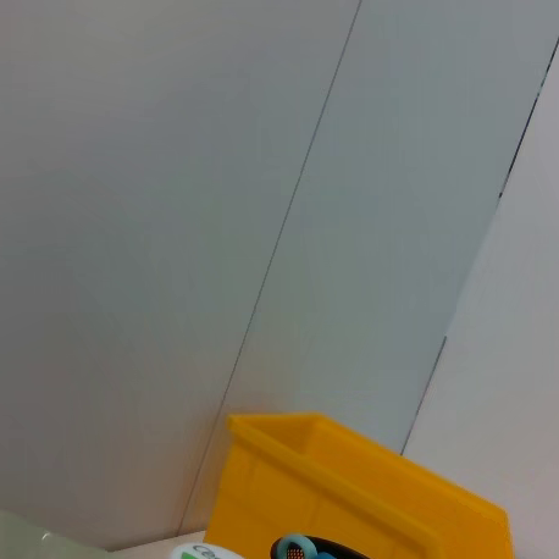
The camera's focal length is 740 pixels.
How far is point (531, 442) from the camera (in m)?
0.865
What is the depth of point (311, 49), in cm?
56.2
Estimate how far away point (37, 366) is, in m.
0.463
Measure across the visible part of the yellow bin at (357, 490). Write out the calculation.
Physical size ≈ 22.5 cm
Edges: (217, 487), (504, 512)
Size in the image = √((504 - 217)² + (512 - 487)²) = 288 px
